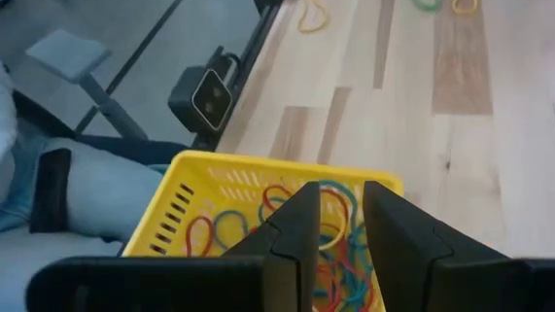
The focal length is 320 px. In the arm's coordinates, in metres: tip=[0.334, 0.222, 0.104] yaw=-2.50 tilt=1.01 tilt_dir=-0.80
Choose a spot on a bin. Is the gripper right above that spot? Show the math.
Bin: at (209, 190)
Spot straight below the gripper: (363, 269)
Offset right in the picture ≈ -0.108 m
Offset up in the picture ≈ 0.058 m
Picture right, in the arm's axes = (cos(yaw), sin(yaw)) = (cos(-2.50), sin(-2.50)) = (-0.801, -0.598)
Picture up, in the arm's axes = (-sin(yaw), cos(yaw)) = (0.598, -0.801)
Move = offset right × picture right + offset up × picture up = -0.108 × (-0.801, -0.598) + 0.058 × (0.598, -0.801) = (0.121, 0.018) m
Goal = tip + move = (0.334, 0.222) + (0.121, 0.018) = (0.455, 0.240) m
Length of the move = √(0.121² + 0.018²) = 0.122 m
Lined up (within 0.02 m)? 0.122 ≥ 0.02, so no
